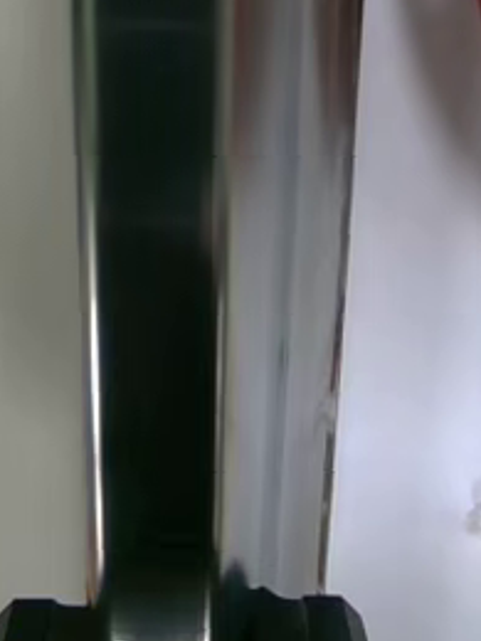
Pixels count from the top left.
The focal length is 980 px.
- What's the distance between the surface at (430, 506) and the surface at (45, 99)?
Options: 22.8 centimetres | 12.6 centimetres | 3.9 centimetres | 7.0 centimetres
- 7.0 centimetres
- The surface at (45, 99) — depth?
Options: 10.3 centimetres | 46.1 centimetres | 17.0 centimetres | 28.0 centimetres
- 10.3 centimetres
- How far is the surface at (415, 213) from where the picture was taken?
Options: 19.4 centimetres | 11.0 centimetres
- 11.0 centimetres
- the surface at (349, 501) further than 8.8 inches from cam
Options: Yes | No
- No
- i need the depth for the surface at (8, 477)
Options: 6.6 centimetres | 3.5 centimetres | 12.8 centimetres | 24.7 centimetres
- 12.8 centimetres
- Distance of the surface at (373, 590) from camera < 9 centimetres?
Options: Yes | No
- No
